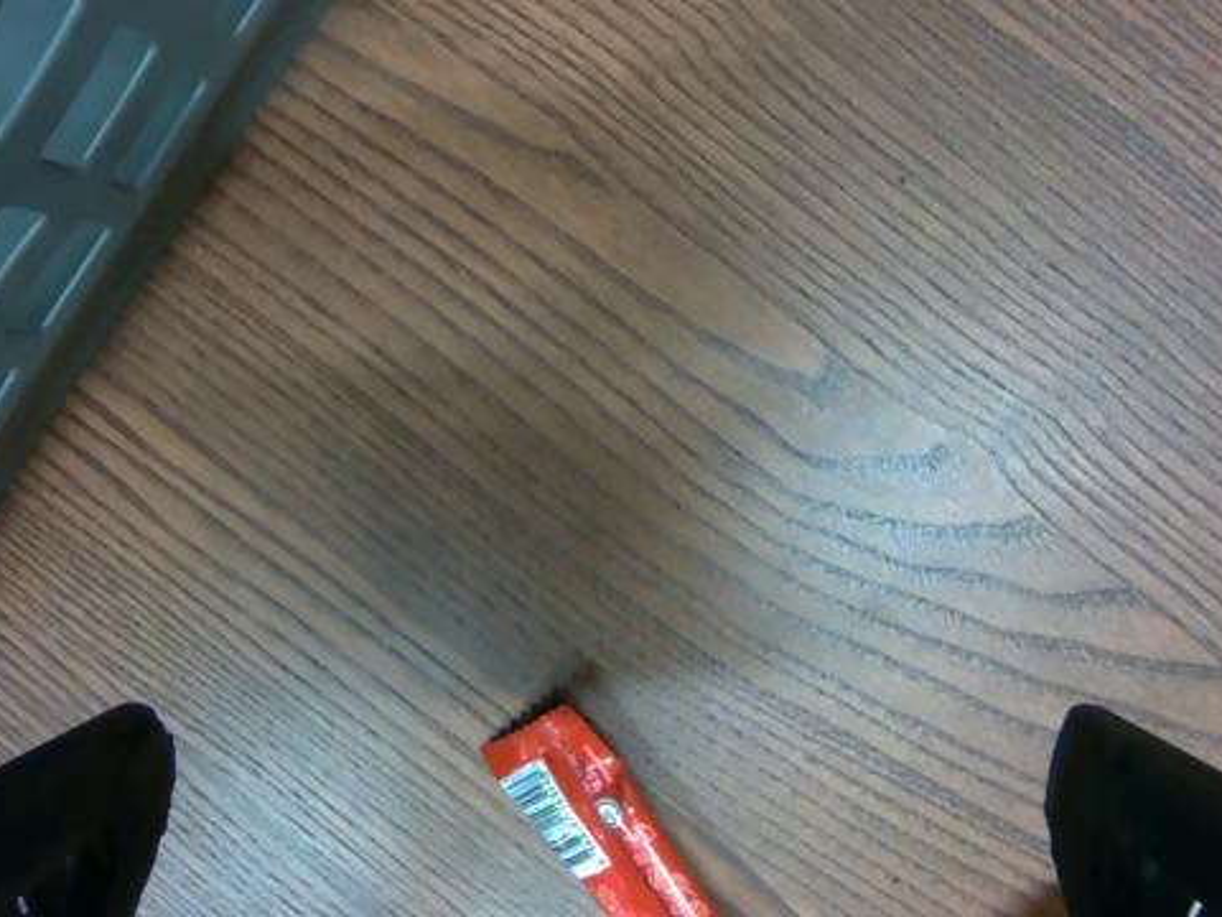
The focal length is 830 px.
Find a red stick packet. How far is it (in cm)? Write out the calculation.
Position in the image: (553, 762)
Endpoints: (562, 860), (641, 796)
Size in the image = √((641 - 562)² + (860 - 796)²) = 102 px
Physical size ≈ 2.7 cm
Depth = focal length · physical size / size in the image = 830 · 2.7 / 102 = 22.0 cm
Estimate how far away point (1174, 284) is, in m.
0.212
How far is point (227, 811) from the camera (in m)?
0.233
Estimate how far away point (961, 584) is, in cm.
22.1
